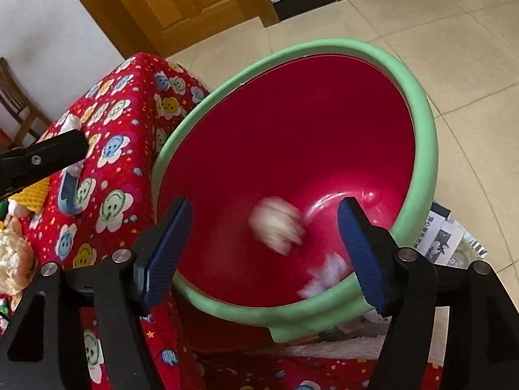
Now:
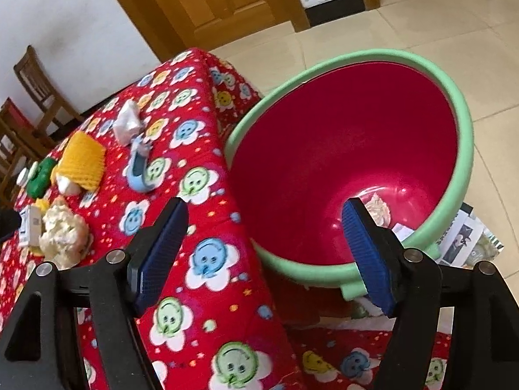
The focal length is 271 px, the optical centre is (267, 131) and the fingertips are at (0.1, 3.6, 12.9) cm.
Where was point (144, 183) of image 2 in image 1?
[72, 206]
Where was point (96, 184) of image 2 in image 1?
[40, 205]
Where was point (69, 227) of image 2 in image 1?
[12, 251]
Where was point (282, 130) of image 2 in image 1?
[222, 138]
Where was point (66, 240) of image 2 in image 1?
[10, 265]
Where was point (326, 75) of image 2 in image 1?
[267, 73]
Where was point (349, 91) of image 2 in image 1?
[295, 90]
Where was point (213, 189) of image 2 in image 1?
[126, 216]
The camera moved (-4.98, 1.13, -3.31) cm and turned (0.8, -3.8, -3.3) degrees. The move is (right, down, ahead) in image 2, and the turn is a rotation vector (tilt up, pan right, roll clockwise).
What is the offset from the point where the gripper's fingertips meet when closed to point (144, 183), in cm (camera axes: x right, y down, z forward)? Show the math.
Same point in image 1: (72, 206)
Lens distortion: too large to triangulate
Depth by eye ≈ 22.4 cm
Right of the camera ≈ -11.1 cm
Down from the camera ≈ 4.7 cm
From the fingertips = (right, down, depth) − fingertips = (-11.1, 4.7, 22.4) − (0.1, 3.6, 12.9) = (-11.2, 1.1, 9.5) cm
Between the fingers? no
